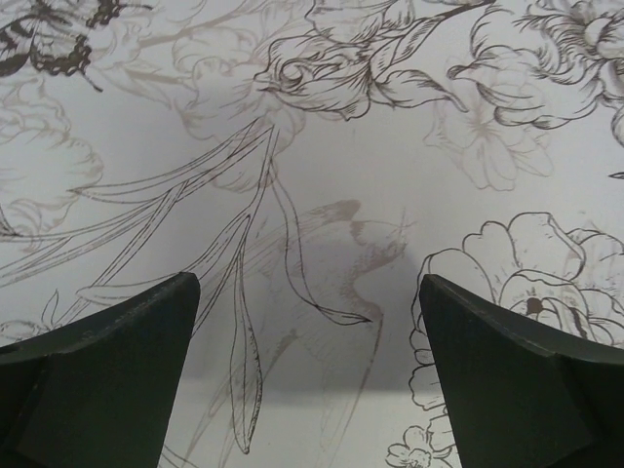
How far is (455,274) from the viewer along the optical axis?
15.8 cm

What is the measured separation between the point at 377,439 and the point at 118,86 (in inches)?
7.42

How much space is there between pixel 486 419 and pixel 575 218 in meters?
0.108

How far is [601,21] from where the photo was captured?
0.558 feet

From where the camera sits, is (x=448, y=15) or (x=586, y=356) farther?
(x=448, y=15)

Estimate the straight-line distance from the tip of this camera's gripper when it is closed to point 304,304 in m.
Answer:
0.014

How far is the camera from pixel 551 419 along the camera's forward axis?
0.068 meters

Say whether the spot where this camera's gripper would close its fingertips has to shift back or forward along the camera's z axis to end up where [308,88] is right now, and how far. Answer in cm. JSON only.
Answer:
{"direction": "forward", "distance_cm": 2.0}

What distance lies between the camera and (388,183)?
0.163 metres

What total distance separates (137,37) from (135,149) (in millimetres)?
54

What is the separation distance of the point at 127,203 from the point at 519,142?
172 millimetres

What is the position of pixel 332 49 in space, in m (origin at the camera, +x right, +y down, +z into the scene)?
(0.009, -0.084, 0.172)

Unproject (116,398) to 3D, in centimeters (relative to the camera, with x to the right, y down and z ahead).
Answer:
(-4.6, 3.9, 9.0)

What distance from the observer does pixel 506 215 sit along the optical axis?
6.30 inches

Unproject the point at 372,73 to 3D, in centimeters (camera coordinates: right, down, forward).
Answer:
(2.7, -7.2, 17.0)

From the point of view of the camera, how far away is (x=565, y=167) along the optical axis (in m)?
0.162

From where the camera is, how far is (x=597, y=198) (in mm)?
160

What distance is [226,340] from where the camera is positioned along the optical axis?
0.157 meters

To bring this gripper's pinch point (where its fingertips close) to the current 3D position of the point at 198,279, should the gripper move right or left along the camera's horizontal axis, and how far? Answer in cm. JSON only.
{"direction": "left", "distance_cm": 4.2}

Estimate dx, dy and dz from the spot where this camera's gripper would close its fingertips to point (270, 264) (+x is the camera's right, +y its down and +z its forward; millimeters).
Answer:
(-11, -6, 10)

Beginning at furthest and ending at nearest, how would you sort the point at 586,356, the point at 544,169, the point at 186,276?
the point at 544,169 > the point at 186,276 > the point at 586,356

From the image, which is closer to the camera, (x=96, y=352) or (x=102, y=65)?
(x=96, y=352)

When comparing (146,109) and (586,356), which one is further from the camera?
(146,109)

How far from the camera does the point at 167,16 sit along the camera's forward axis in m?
0.176

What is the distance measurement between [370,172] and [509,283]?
0.242ft

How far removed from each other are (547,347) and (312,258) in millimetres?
98

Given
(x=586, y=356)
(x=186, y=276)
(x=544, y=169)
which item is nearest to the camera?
(x=586, y=356)
